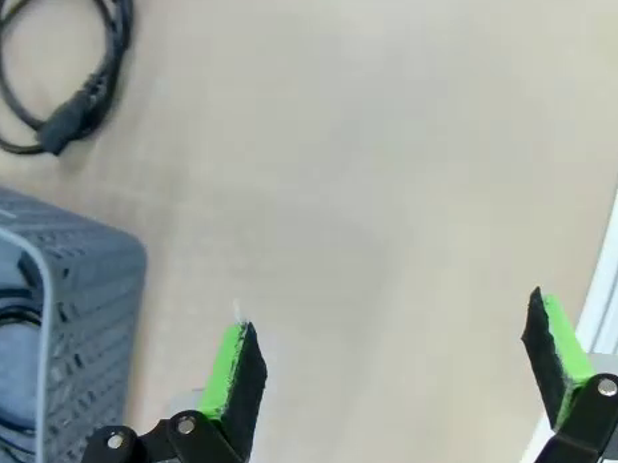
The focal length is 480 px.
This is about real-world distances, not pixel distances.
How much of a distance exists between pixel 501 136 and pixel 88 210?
0.960ft

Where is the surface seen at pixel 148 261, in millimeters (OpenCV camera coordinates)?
(-112, 22, 326)

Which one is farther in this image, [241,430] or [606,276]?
[606,276]

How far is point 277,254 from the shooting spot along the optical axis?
0.315 meters

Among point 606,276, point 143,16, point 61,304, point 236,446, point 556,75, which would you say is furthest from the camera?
point 606,276

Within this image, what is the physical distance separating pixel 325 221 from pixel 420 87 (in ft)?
0.349

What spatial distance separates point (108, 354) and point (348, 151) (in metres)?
0.202

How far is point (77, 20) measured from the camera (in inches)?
12.59

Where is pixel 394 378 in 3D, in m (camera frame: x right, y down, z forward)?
(0.057, 0.100, 0.313)

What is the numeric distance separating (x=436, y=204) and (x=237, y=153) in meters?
0.133

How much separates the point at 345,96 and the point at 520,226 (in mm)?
142

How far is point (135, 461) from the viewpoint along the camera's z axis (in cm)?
9.1

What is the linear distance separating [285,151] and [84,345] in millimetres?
172

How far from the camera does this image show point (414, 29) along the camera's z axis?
292 millimetres

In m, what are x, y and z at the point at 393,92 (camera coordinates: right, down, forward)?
(0.054, -0.089, 0.298)

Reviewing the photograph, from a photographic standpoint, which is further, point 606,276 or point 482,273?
point 606,276

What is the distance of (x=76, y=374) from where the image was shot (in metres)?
0.243

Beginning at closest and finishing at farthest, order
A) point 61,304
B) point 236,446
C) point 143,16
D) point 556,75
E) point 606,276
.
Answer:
1. point 236,446
2. point 61,304
3. point 556,75
4. point 143,16
5. point 606,276

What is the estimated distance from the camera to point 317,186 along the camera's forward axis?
309 millimetres

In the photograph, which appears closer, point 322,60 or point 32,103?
point 322,60

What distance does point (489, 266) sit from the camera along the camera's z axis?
299 millimetres

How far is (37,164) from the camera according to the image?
13.10 inches

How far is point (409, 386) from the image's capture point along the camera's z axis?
1.024ft
